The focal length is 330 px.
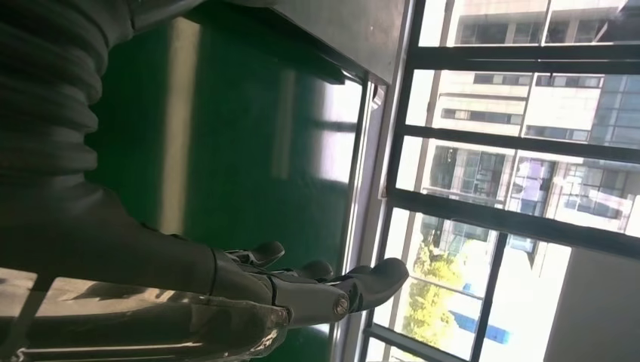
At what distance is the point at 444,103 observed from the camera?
2631 millimetres

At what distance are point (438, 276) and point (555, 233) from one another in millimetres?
879

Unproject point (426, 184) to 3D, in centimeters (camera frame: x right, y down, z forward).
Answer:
(88.7, -0.7, 269.1)

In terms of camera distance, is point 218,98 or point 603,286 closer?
point 218,98

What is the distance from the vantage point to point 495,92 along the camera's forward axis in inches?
96.93

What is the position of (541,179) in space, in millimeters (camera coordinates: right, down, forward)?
(1600, -44, 2315)

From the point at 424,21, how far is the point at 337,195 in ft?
8.243

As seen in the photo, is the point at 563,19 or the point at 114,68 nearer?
the point at 114,68

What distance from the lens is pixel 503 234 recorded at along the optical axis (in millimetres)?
2382

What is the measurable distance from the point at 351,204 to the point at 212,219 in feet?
1.260

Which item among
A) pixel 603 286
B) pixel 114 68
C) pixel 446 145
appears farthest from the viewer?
pixel 446 145

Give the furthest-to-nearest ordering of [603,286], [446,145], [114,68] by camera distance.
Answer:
1. [446,145]
2. [603,286]
3. [114,68]

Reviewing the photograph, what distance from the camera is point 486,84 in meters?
2.490

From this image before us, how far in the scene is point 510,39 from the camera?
7.730ft

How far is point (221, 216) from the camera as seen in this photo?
0.418m

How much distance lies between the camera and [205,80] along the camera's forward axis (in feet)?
1.184

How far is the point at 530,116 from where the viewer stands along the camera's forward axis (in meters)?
2.357

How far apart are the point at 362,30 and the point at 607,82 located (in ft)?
8.283

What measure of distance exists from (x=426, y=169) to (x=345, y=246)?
2145 mm

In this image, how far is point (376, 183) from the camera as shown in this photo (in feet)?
8.376

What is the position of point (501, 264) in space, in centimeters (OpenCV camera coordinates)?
(134.6, 58.4, 238.0)

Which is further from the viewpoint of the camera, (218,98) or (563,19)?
(563,19)

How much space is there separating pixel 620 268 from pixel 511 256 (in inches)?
23.66
